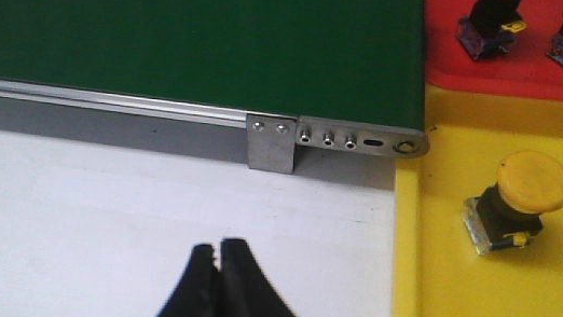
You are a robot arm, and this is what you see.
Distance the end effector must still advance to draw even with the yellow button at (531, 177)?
Approx. 17.1 centimeters
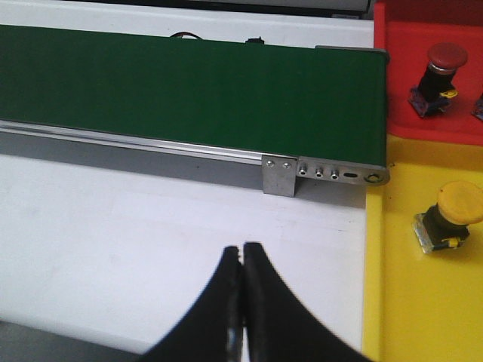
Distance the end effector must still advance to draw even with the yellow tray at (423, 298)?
Approx. 17.1 centimeters
